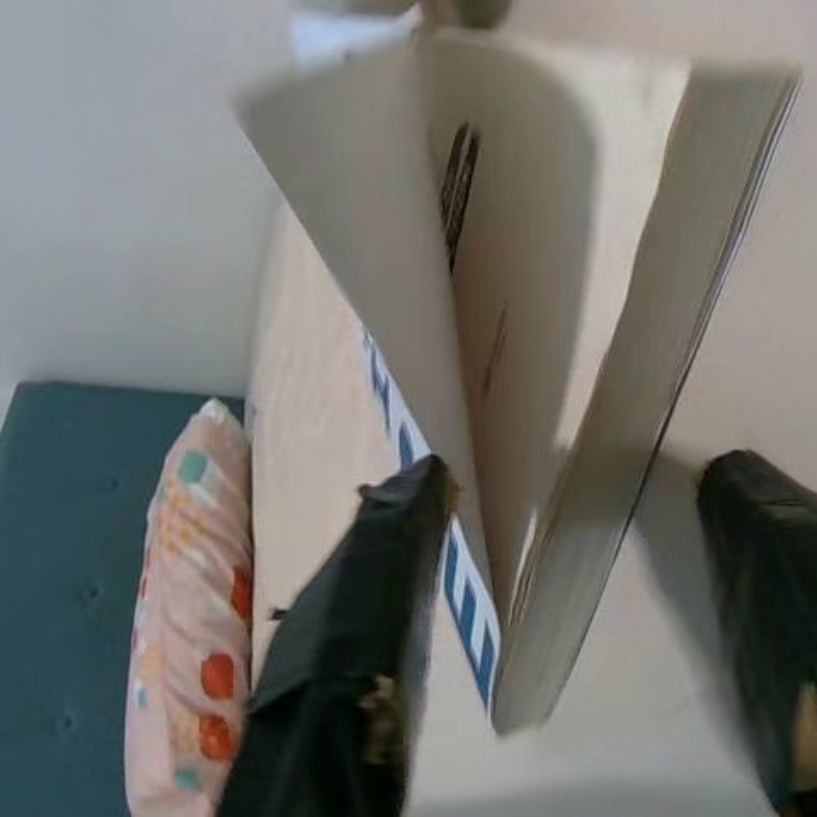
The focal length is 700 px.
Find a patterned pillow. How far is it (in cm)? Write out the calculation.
Position in the image: (189, 685)
Edge pixels: (136, 605), (251, 614)
Size in the image = √((251 - 136)² + (614 - 605)²) = 115 px
True size ≈ 13.9 cm
Depth = focal length · true size / size in the image = 700 · 13.9 / 115 = 84.6 cm
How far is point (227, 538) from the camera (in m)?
0.93
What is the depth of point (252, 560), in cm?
93.6
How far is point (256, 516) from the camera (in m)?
0.95
